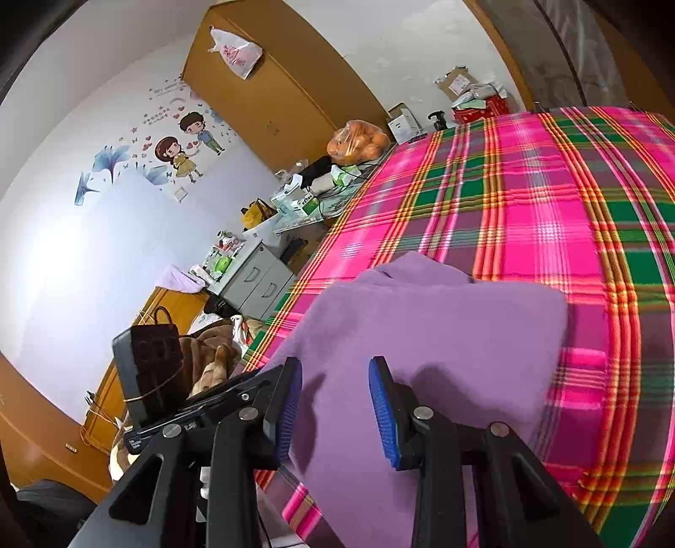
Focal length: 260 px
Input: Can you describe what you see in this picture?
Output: A black gripper with blue pads is held over a purple cloth on a bright plaid bedspread, in a tilted view of a room with a grey drawer unit, a cluttered surface and cartoon stickers on a white wall.
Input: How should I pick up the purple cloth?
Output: Pinch a raised fold or an edge between your blue-padded jaws and lift gently, so you don't grab the plaid cover beneath it.
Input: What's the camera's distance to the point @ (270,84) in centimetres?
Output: 108.8
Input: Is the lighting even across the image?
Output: No, the white wall on the left has a bright, washed-out patch, while the bottom-left corner is quite dark.
